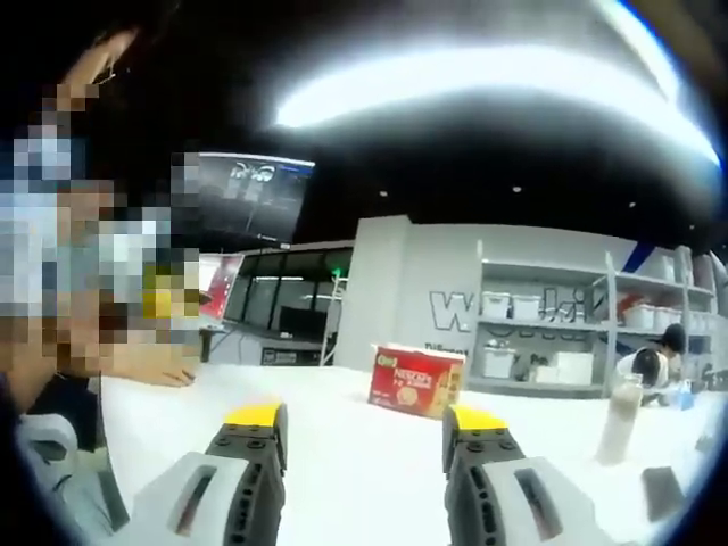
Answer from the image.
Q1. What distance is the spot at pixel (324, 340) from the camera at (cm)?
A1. It's 267.7 cm away.

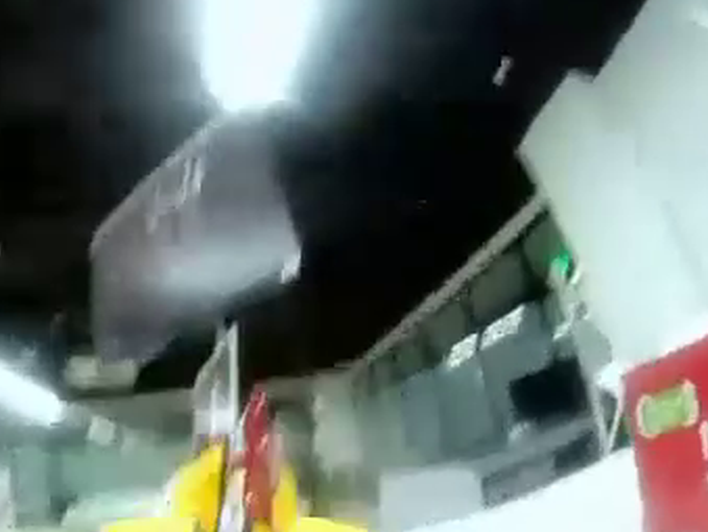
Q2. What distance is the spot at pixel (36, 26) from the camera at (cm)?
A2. It's 128.5 cm away.

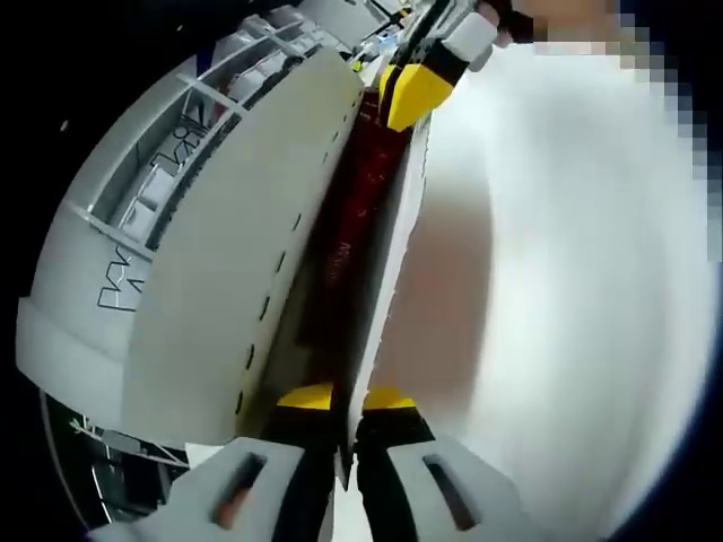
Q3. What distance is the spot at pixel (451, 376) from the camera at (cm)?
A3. It's 13.0 cm away.

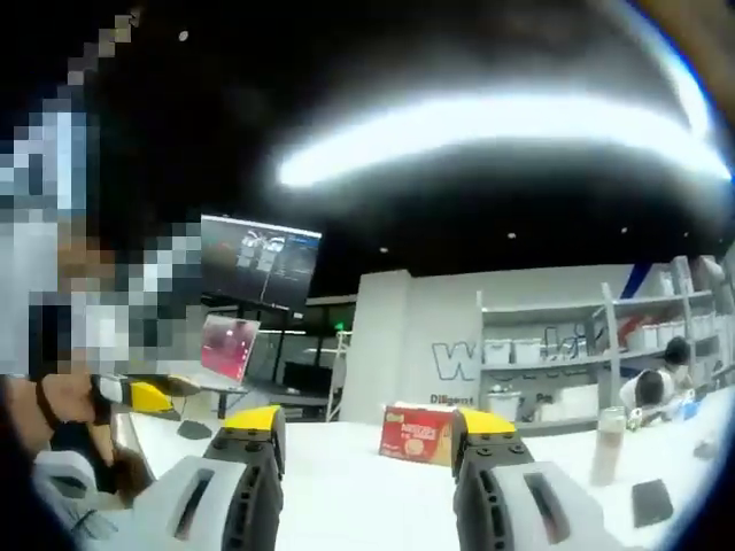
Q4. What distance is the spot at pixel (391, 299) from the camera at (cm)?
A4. It's 318.7 cm away.

